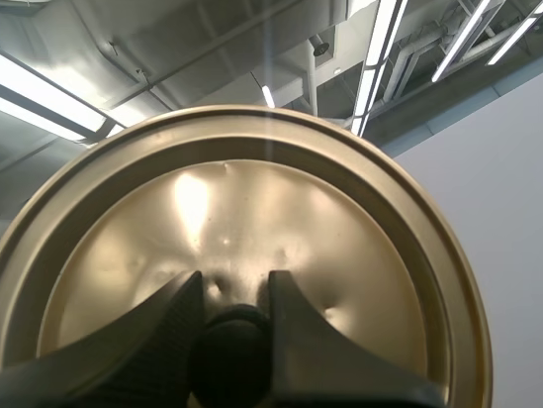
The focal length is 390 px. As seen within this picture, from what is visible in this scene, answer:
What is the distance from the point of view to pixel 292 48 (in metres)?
2.024

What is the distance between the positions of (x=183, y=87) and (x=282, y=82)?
86.3cm

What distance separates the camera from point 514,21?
2.981m

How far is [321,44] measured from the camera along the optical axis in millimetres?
2089

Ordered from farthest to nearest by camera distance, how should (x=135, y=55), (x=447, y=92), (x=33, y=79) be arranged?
1. (x=447, y=92)
2. (x=135, y=55)
3. (x=33, y=79)

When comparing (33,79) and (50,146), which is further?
(50,146)

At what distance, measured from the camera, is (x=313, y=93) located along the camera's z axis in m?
2.774

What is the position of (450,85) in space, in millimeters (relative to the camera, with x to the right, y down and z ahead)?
(1683, -1112, 3527)

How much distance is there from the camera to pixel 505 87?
11.106ft

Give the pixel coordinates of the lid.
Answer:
(251, 203)

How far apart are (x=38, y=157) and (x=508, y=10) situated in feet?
11.471

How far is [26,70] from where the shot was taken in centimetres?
111.8

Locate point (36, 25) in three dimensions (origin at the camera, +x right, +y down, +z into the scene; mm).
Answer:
(-853, -648, 1367)

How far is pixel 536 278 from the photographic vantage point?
360mm

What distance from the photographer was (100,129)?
162.9 centimetres

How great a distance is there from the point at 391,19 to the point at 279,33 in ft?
1.746

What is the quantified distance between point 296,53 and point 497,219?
2124 millimetres

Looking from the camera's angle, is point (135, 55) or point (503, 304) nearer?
point (503, 304)
